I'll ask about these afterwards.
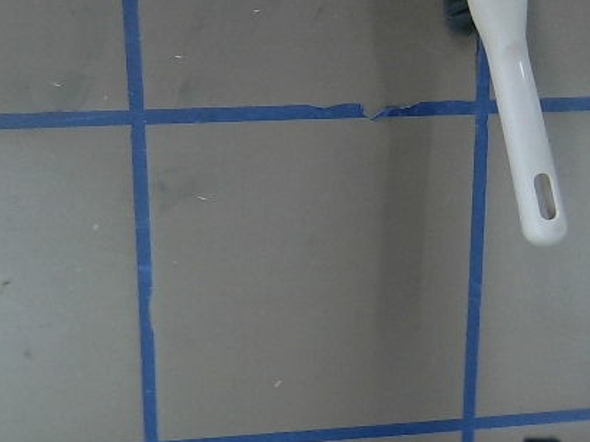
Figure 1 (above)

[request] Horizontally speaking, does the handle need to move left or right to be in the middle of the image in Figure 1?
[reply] Left
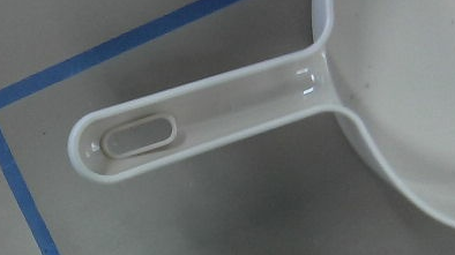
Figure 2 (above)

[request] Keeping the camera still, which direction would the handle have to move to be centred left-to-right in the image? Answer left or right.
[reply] Right
